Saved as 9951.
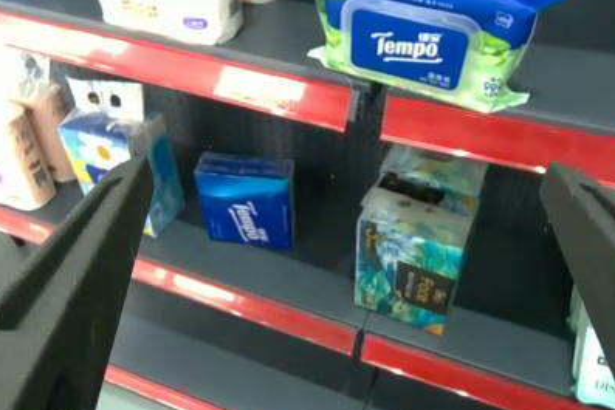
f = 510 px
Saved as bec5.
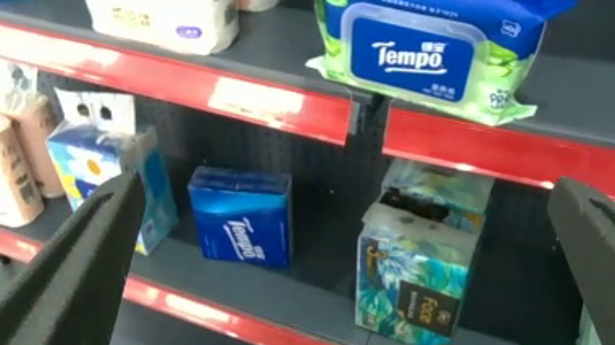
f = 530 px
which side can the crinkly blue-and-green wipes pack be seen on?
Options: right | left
right
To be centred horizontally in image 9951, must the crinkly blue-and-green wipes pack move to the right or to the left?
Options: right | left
left
